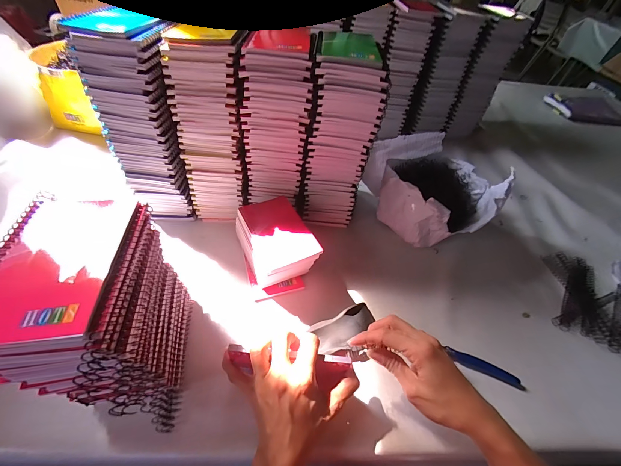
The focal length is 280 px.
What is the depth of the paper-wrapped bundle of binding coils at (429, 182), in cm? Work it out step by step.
Edge pixels: (362, 177), (515, 177)
Physical span ≈ 29.7 cm
Span in pixels = 515 - 362 = 153 px
Depth = focal length · physical span / span in pixels = 280 · 29.7 / 153 = 54.4 cm
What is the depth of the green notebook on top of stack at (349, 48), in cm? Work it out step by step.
Edge pixels: (315, 47), (381, 55)
Physical span ≈ 9.0 cm
Span in pixels = √((381 - 315)² + (55 - 47)²) = 66 px
Depth = focal length · physical span / span in pixels = 280 · 9.0 / 66 = 38.2 cm
